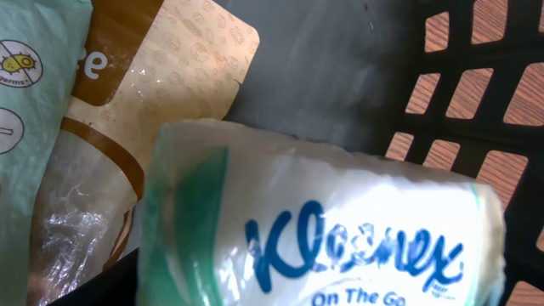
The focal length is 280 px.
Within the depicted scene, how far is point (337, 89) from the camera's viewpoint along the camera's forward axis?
14.9cm

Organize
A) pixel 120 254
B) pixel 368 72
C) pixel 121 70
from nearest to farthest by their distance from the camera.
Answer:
pixel 121 70 → pixel 120 254 → pixel 368 72

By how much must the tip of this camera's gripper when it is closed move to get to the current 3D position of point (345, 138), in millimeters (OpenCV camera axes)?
(41, -42, 59)

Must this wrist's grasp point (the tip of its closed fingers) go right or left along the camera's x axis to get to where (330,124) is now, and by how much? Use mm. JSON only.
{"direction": "right", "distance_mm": 32}

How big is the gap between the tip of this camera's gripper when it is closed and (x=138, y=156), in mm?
63

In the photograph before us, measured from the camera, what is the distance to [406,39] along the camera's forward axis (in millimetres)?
142

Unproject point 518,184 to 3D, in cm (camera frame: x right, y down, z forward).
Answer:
(7.9, 1.0, 8.8)

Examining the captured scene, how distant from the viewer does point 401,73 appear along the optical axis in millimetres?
146

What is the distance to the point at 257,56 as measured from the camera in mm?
134

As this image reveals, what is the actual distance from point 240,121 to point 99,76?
0.060 meters

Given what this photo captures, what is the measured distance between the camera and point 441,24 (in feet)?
0.411

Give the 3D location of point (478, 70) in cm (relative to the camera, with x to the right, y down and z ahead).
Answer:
(8.3, -3.3, 11.1)

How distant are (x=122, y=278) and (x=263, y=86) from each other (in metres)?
0.101

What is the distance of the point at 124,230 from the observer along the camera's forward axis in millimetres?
122

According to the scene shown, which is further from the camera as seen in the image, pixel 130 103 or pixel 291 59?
pixel 291 59

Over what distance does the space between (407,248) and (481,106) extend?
0.078 metres

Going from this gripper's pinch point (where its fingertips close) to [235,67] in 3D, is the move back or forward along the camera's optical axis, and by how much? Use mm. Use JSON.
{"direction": "forward", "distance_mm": 33}

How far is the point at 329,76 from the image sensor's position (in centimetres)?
14.7

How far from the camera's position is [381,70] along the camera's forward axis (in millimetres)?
149

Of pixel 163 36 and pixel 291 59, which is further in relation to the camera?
pixel 291 59

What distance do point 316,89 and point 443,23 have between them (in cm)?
6.4

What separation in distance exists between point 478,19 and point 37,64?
0.519 feet

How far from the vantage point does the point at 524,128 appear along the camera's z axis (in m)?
0.091

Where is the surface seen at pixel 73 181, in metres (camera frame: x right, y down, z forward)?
(-0.072, 0.010, 0.099)

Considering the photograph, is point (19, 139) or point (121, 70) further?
point (121, 70)

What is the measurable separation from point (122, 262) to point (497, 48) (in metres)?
0.147

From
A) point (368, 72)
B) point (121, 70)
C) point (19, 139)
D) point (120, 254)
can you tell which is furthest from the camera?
point (368, 72)
